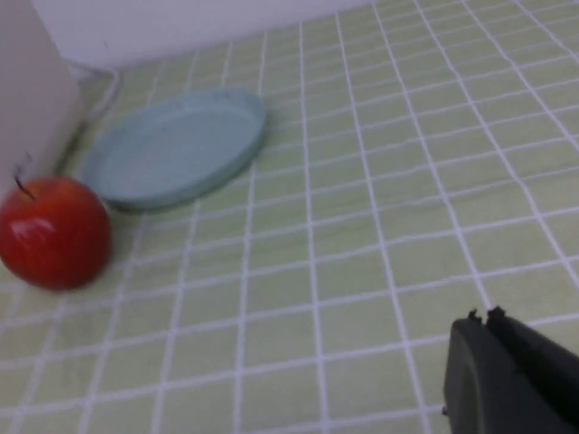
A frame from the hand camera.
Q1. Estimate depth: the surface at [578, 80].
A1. ~17.8 in

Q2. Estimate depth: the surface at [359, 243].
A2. ~14.5 in

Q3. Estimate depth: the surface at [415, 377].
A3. ~11.0 in

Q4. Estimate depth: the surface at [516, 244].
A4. ~13.0 in

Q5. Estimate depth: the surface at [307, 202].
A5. ~16.6 in

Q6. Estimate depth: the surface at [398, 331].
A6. ~12.0 in

